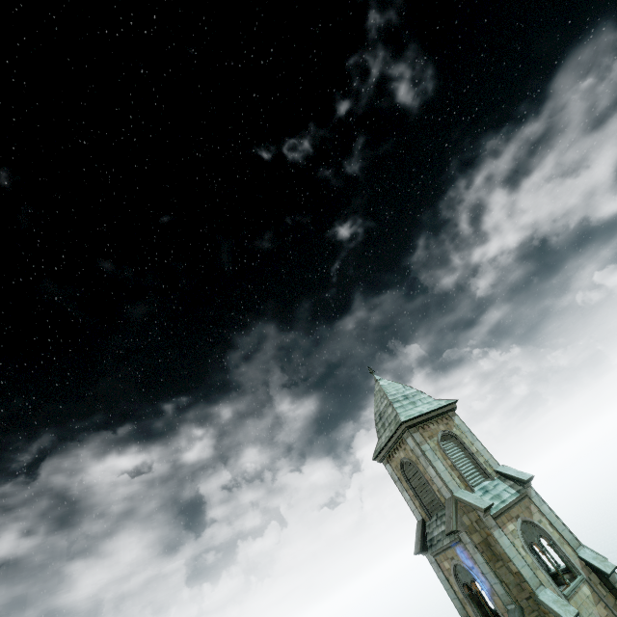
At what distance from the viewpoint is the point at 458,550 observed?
17.9 metres

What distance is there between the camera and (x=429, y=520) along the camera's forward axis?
20.5 meters

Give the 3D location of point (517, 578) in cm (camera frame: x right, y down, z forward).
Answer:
(1060, 1374, 1567)

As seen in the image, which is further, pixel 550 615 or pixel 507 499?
pixel 507 499

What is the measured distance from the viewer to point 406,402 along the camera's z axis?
23984 millimetres

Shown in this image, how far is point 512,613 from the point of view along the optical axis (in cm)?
1523

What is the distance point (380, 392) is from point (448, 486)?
8316mm

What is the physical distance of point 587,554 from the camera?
16719 mm

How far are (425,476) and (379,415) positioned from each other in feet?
19.0

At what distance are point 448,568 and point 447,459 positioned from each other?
606 centimetres

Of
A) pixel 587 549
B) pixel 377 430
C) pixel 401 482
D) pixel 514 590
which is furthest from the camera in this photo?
pixel 377 430

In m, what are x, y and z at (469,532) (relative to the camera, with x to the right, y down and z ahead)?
(9.04, 12.54, 17.27)

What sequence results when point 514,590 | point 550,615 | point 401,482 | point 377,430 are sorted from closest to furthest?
point 550,615 < point 514,590 < point 401,482 < point 377,430

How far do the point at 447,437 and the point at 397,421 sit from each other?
3578 mm

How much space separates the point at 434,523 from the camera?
789 inches

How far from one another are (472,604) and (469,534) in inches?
169

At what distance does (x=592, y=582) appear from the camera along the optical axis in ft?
52.2

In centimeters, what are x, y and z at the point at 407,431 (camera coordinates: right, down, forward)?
(687, 855, 2145)

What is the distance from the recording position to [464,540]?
1741cm

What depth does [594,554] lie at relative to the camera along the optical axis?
16688 millimetres

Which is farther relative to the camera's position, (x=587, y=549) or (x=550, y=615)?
(x=587, y=549)

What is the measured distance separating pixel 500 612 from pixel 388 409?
11.9 meters

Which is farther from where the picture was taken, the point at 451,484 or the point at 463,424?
the point at 463,424
